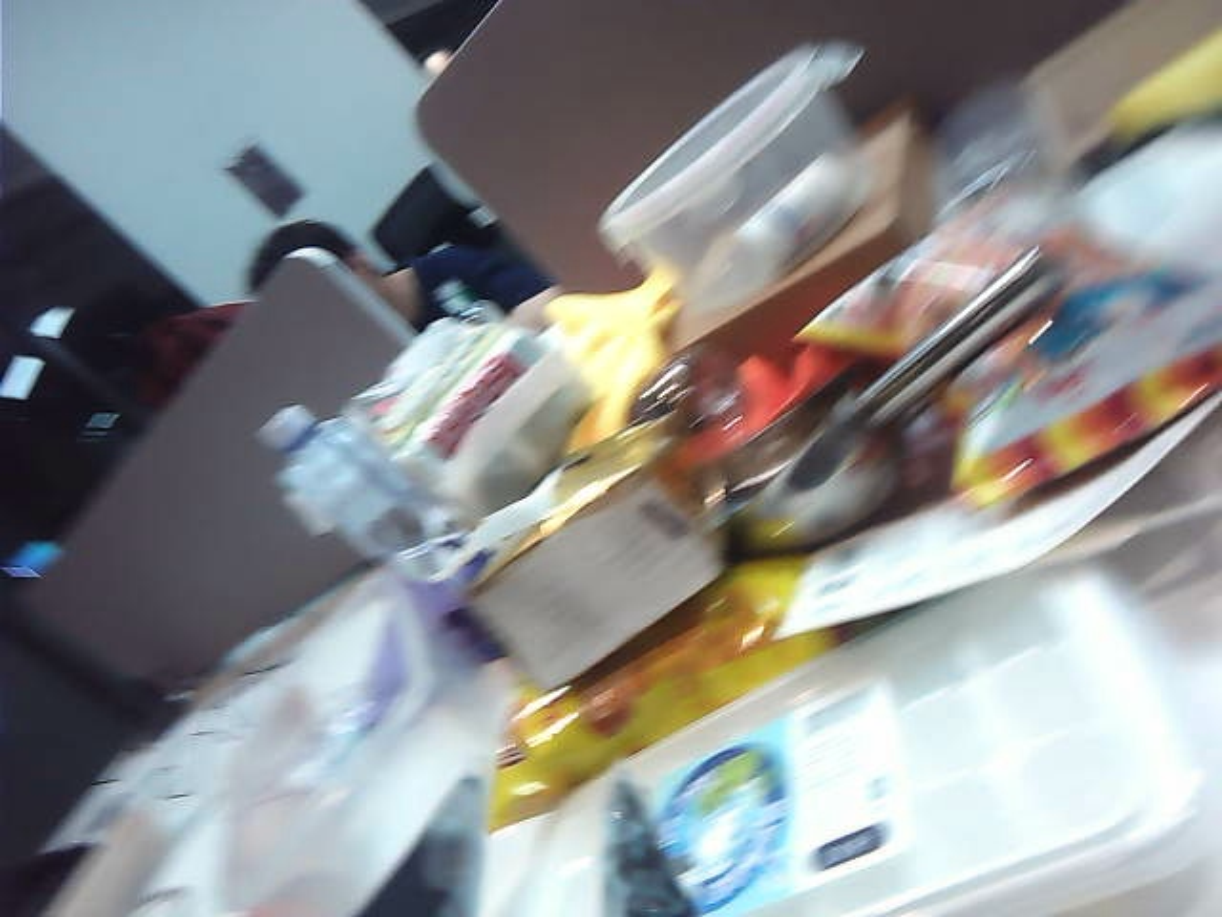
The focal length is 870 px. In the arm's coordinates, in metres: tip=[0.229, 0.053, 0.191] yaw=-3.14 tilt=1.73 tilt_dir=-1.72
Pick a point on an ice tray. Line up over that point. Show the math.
Ice tray: pixel (917, 765)
Spot straight below the gripper: below the image
Offset right in the image: about -0.002 m
Offset up in the image: about 0.136 m
Image right, in the arm's axes = (cos(yaw), sin(yaw)) = (cos(-3.14), sin(-3.14)) = (-1.000, -0.002)
Image up, in the arm's axes = (-sin(yaw), cos(yaw)) = (0.002, -1.000)
Move = offset right * image right + offset up * image up = -0.002 * (-1.000, -0.002) + 0.136 * (0.002, -1.000) = (0.002, -0.136) m
Target = tip + move = (0.229, 0.053) + (0.002, -0.136) = (0.231, -0.083) m
Length of the move = sqrt(0.002^2 + (-0.136)^2) = 0.136 m
Lined up before the move (within 0.02 m)? 0.136 >= 0.02, so no
